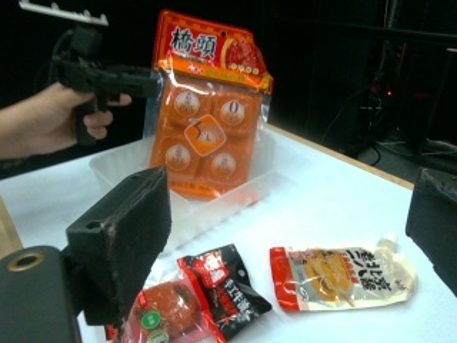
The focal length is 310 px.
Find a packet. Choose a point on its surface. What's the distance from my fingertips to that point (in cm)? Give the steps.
Where the fingertips would meet: pixel (282, 189), depth ≈ 11.2 cm
Packet: pixel (352, 277), depth ≈ 33.8 cm
Ahead = object depth - fingertip depth = 33.8 - 11.2 = 22.6 cm
Right of the fingertips ≈ 9.4 cm
Down from the fingertips ≈ 11.0 cm
Straight-line distance = √(ahead² + right² + down²) = √(22.6² + 9.4² + 11.0²) = 26.8 cm
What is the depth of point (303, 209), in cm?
46.8
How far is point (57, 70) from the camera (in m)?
0.365
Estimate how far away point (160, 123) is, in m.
0.458
